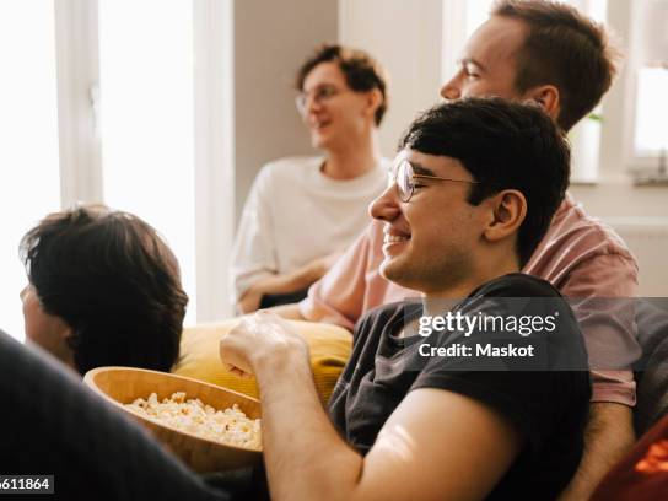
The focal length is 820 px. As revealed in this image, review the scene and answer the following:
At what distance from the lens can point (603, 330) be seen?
128 centimetres

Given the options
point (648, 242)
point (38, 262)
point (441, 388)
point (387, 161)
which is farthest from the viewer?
point (648, 242)

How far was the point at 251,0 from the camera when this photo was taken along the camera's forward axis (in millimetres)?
3407

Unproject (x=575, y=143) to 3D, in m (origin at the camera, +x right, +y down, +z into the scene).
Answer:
(1.22, -0.55, 4.13)

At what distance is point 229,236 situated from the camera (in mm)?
3685

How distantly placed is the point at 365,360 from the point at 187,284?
248 centimetres

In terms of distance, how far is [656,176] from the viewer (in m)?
4.13

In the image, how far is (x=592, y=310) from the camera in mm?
1296

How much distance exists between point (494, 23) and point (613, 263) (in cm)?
67

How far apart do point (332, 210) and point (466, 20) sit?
5.50 feet

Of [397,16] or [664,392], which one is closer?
[664,392]

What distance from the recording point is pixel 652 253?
3.89 metres

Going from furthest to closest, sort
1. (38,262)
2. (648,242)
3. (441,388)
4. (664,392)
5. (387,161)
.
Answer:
1. (648,242)
2. (387,161)
3. (38,262)
4. (664,392)
5. (441,388)

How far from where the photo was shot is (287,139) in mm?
3536

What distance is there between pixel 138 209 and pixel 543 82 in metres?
2.08

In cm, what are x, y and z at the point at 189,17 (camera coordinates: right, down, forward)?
(-62, -101, 352)

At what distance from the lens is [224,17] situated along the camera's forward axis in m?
3.53

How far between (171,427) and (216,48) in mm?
2866

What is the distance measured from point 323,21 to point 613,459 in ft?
9.12

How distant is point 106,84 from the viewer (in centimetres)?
316

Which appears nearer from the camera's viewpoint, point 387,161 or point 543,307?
point 543,307

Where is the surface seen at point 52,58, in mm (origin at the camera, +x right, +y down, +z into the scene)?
(-1015, -692, 2939)

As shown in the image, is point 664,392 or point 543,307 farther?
point 664,392
